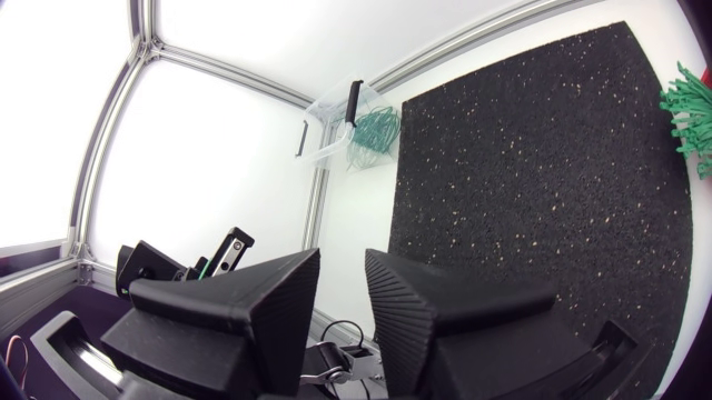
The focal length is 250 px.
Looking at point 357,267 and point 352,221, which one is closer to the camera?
point 357,267

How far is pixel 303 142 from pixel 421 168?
36.9 cm

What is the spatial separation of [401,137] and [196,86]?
0.669 meters

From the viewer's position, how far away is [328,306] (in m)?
0.683

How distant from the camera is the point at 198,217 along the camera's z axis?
2.169 ft

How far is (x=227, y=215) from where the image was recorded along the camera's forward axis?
2.343ft

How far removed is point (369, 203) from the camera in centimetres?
65.6

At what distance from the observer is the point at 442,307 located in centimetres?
3.9

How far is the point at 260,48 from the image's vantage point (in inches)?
25.41

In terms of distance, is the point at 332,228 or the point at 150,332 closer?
the point at 150,332

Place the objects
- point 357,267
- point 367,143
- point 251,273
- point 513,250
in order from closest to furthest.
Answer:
point 251,273
point 513,250
point 367,143
point 357,267

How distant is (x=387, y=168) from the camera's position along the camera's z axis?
63.2 cm

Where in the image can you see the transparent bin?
(358, 126)

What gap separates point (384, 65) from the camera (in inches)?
26.10

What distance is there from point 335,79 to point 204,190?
54.0 cm

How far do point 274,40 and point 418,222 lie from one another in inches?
24.06

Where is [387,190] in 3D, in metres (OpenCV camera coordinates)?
(0.103, 0.007, 0.611)

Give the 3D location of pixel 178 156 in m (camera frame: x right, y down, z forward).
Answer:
(-0.504, -0.095, 0.642)
